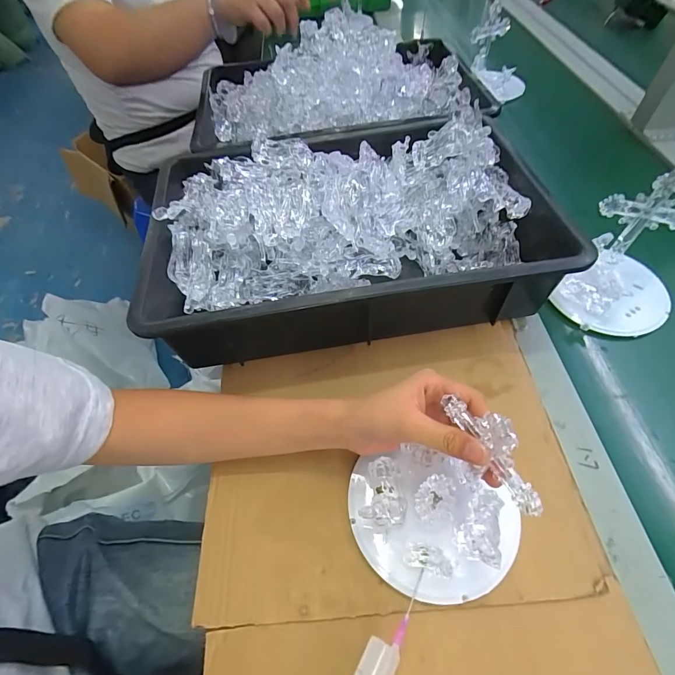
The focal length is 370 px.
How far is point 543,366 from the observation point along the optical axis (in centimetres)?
37.3

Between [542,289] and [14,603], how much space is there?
0.57m

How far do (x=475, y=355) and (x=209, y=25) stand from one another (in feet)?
2.13

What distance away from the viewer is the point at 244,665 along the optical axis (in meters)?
0.25

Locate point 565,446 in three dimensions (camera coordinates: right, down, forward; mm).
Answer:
(205, 99, 331)

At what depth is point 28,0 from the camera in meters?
0.59

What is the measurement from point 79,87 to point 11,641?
3.071 ft

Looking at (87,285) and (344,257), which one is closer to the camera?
(344,257)

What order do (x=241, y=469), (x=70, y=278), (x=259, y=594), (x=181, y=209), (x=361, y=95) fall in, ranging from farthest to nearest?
(x=70, y=278), (x=361, y=95), (x=181, y=209), (x=241, y=469), (x=259, y=594)

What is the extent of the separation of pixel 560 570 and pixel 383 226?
34.9cm

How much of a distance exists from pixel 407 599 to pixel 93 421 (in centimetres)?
26.8

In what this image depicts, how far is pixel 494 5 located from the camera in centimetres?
62.6

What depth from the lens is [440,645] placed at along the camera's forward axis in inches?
9.98

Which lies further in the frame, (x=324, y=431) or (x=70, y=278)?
(x=70, y=278)

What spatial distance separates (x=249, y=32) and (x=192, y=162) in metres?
0.29

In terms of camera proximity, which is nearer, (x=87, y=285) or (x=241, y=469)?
(x=241, y=469)

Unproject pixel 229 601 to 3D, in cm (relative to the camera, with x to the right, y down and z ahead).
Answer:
(-8.0, 19.6, 27.2)

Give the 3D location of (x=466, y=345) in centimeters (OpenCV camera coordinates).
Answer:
(13.4, 0.8, 38.3)

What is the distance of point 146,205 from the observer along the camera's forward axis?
1.02 m

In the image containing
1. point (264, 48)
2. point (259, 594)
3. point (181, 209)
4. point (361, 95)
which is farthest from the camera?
point (264, 48)

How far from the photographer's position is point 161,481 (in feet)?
2.01

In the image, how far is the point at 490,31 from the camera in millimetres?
643

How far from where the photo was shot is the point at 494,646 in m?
0.25
